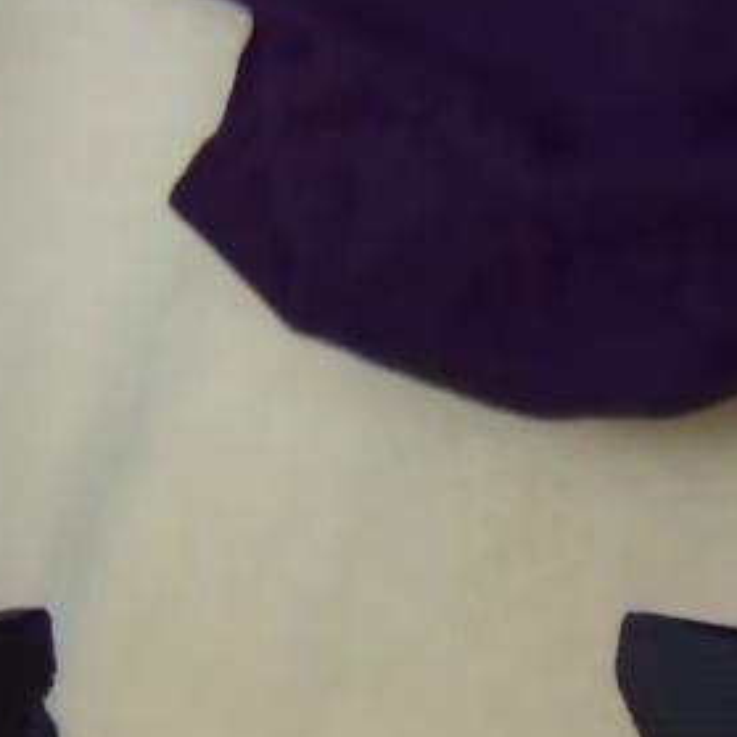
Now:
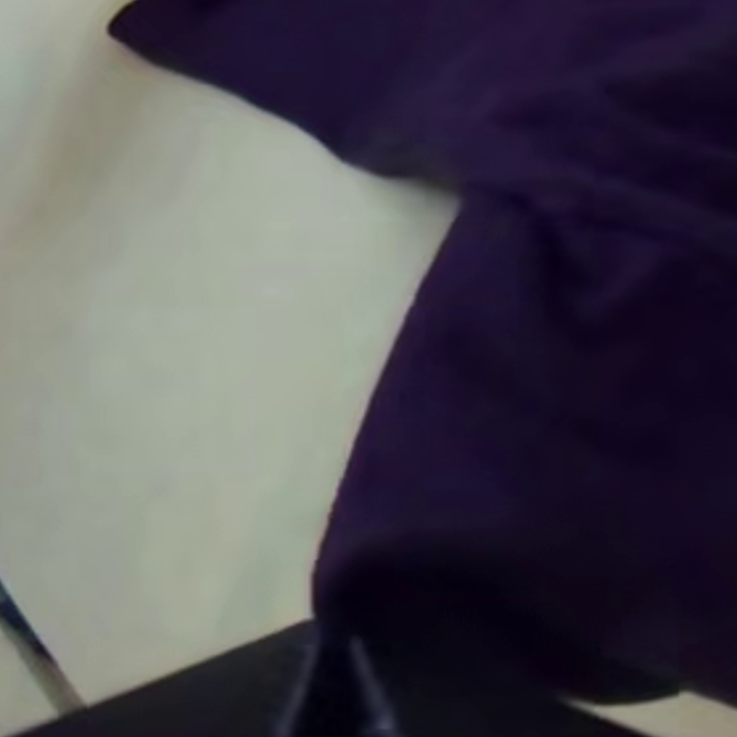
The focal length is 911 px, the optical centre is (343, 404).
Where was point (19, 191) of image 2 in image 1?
out of view
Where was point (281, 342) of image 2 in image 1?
[86, 251]
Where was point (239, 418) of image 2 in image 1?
[51, 339]
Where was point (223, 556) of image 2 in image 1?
[44, 491]
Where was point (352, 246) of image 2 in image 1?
[152, 138]
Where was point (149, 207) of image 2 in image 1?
out of view
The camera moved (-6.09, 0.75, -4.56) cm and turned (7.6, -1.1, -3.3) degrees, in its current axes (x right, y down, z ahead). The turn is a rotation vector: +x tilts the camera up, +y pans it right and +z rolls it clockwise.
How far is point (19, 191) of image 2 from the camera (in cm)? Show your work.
Same point in image 1: out of view, so can't triangulate
Depth by eye ≈ 51.4 cm
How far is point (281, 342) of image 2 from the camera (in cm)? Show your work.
Same point in image 1: (86, 251)
Lens distortion: too large to triangulate
Depth by eye ≈ 37.7 cm
